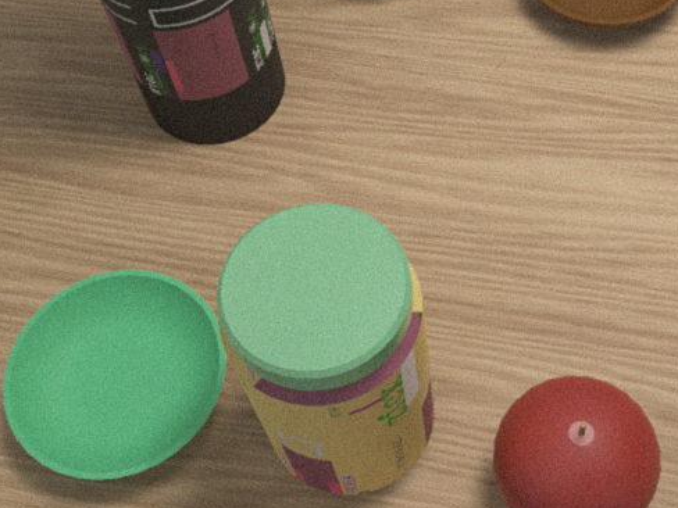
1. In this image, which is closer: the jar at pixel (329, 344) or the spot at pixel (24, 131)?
the jar at pixel (329, 344)
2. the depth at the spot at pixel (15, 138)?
61.1 centimetres
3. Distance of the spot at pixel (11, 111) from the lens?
62.0 centimetres
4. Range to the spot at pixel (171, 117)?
58.0 centimetres
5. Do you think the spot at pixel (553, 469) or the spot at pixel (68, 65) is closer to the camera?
the spot at pixel (553, 469)
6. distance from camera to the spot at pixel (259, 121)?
59.3 centimetres
